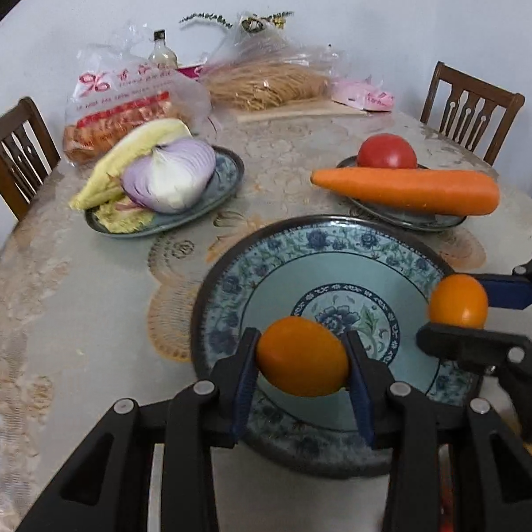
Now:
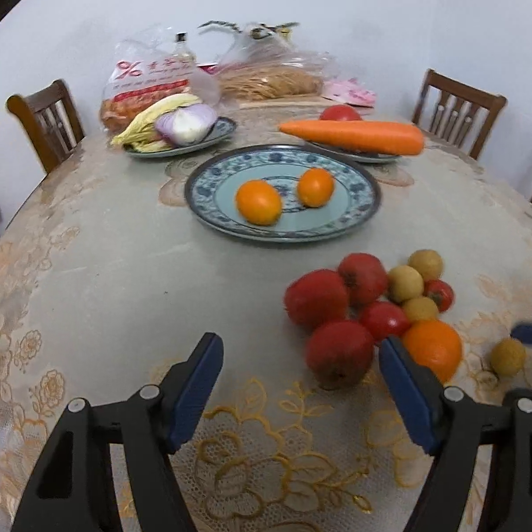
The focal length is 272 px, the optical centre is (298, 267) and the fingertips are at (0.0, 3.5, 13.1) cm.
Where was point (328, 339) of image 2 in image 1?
out of view
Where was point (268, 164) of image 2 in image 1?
[308, 255]
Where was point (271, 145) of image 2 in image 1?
[307, 219]
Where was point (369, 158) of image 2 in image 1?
[433, 225]
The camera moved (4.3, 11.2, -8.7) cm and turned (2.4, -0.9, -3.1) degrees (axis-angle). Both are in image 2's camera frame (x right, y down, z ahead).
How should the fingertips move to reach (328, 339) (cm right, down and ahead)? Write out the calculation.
Same point in image 1: out of view, so can't triangulate
Depth by eye ≈ 11.4 cm
Right of the camera = (x - centre x) · depth / focal length = (328 - 298) · 11.4 / 272 = 1.3 cm
Down from the camera = (y - centre y) · depth / focal length = (339 - 267) · 11.4 / 272 = 3.0 cm
Offset = (right, down, depth) - fingertips = (1.3, 3.0, 11.4) - (0.0, 3.5, 13.1) = (1.3, -0.5, -1.7) cm
Between the fingers? yes
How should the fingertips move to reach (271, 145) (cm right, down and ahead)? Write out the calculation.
Same point in image 1: (307, 219)
Lens distortion: too large to triangulate
Depth by eye ≈ 29.2 cm
Right of the camera ≈ -3.2 cm
Down from the camera ≈ -14.1 cm
Offset = (right, down, depth) - fingertips = (-3.2, -14.1, 29.2) - (0.0, 3.5, 13.1) = (-3.2, -17.6, 16.1) cm
Between the fingers? no
